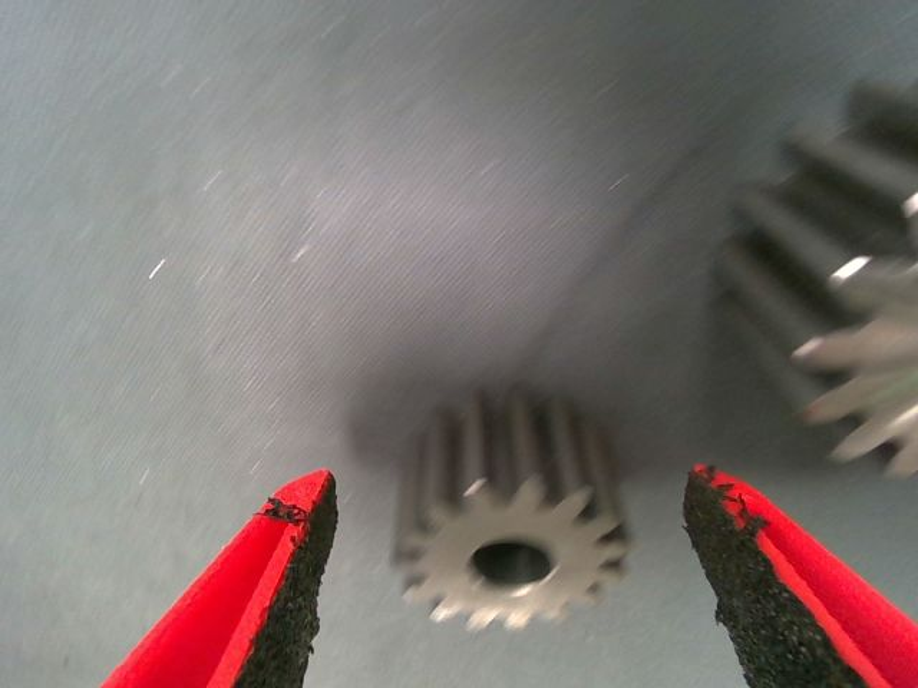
Measured side to side, is the smaller gear seen at column 514, row 536 larger than 20 mm? (yes/no)
Answer:
yes
Which of the larger gear seen at column 846, row 308 and the smaller gear seen at column 514, row 536 is at the greater distance from the camera?
Answer:
the smaller gear
